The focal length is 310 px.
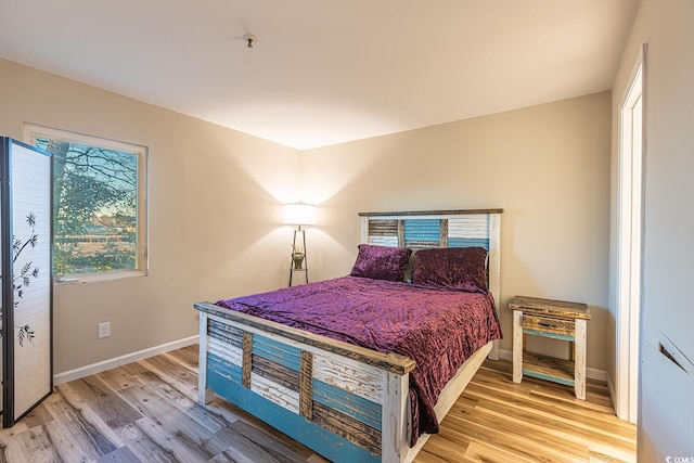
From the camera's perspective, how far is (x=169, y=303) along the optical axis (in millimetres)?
3107

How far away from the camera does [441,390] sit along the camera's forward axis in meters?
1.72

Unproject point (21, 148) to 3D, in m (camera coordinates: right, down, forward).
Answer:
(-2.07, -0.53, 1.98)

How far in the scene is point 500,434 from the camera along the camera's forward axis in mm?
1879

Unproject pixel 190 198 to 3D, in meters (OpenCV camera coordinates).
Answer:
(-1.64, -0.34, 3.26)

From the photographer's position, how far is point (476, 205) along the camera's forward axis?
3156 mm

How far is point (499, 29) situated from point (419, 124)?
162 cm

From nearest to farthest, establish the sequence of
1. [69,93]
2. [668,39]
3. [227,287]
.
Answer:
1. [668,39]
2. [69,93]
3. [227,287]

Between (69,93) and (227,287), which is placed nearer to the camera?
(69,93)

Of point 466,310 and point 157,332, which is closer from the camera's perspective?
point 466,310

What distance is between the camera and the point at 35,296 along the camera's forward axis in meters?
2.12

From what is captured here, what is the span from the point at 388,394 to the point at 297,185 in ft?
11.9

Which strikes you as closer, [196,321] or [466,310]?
[466,310]

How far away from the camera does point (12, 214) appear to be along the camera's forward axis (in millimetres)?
1893

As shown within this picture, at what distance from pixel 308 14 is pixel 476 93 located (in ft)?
5.28

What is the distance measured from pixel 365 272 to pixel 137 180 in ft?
7.93

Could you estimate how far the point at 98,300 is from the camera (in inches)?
104

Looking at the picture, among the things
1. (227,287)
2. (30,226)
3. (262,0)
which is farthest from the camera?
(227,287)

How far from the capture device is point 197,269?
3336 millimetres

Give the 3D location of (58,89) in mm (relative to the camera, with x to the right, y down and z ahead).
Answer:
(-2220, -1091, 2396)

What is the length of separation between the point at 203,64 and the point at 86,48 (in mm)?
699

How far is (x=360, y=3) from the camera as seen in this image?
5.27 feet

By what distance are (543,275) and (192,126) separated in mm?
3729
